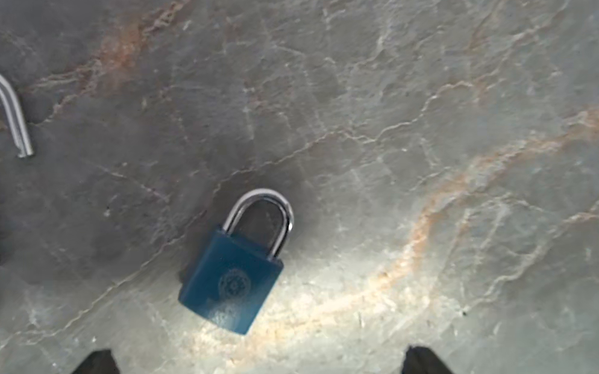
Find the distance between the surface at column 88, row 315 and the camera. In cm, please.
12.8 centimeters
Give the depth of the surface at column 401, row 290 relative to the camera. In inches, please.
6.0 inches
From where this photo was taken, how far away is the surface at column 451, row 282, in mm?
155 millimeters
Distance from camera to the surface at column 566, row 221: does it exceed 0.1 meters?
Yes
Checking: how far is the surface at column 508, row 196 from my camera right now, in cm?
15.3 centimeters
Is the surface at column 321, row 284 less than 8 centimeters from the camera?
No
